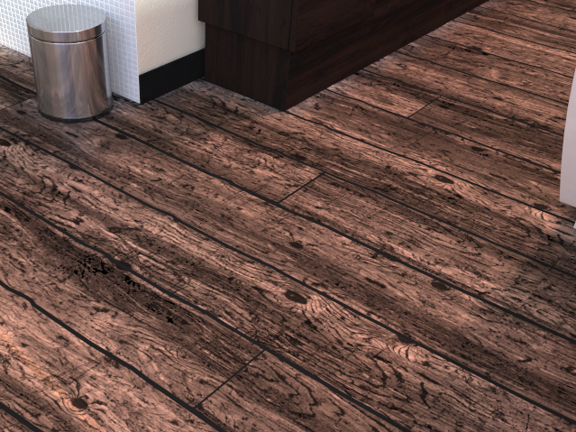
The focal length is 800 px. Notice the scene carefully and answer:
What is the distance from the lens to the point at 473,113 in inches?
96.4

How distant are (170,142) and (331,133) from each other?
0.46 metres

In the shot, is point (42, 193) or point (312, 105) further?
point (312, 105)

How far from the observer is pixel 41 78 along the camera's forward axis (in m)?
2.17

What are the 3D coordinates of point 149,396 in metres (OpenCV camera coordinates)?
(-0.25, 0.33, 1.44)

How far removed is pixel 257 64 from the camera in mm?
2360

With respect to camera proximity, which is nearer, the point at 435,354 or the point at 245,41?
the point at 435,354

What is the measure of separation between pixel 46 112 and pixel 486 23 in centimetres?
173

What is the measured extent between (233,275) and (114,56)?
0.94 m

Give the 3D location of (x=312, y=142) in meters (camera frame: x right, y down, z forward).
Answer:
(0.07, -0.20, 2.24)

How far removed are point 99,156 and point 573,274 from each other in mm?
1203

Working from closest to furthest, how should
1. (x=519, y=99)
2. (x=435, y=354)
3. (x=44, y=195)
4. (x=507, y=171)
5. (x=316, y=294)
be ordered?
1. (x=435, y=354)
2. (x=316, y=294)
3. (x=44, y=195)
4. (x=507, y=171)
5. (x=519, y=99)

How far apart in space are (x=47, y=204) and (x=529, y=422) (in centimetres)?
117

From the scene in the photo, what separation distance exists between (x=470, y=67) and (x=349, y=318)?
139 cm

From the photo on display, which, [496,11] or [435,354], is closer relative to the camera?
[435,354]

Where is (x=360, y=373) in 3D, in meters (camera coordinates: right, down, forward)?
(0.14, 0.30, 1.53)

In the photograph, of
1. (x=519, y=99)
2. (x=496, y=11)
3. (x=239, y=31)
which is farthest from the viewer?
(x=496, y=11)

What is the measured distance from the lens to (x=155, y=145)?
7.11ft

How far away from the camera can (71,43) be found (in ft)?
6.87

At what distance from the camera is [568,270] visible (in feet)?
6.02

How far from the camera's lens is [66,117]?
223cm

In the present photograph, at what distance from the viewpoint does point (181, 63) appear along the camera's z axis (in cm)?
243

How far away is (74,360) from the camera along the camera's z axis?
1.50 meters
